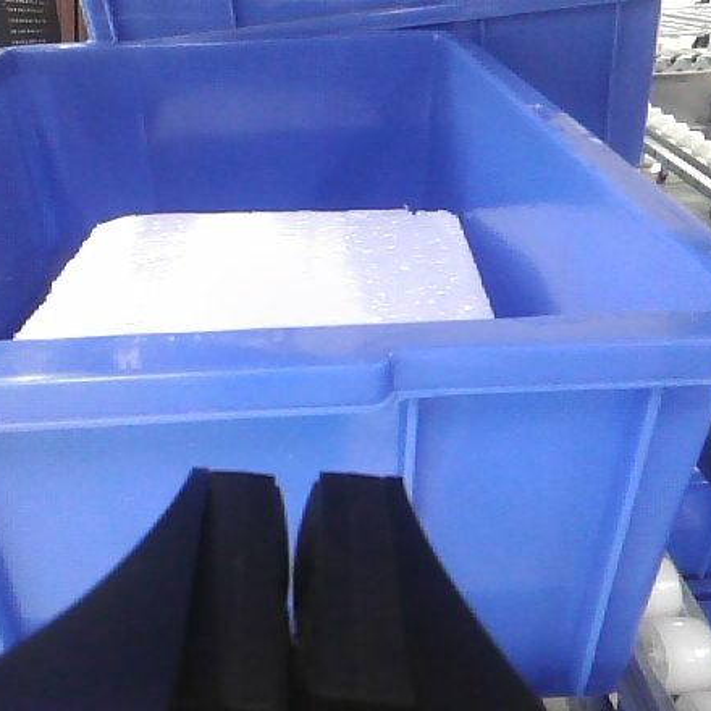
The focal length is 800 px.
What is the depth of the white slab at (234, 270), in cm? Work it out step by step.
Actual span ≈ 25.4 cm
Opposite edges: (54, 278), (474, 261)
Span in pixels = √((474 − 54)² + (278 − 261)²) = 420 px
Depth = focal length × actual span ÷ span in pixels = 800 × 25.4 ÷ 420 = 48.4 cm
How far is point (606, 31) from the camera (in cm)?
60.2
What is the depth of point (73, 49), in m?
0.62
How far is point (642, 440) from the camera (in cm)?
23.7
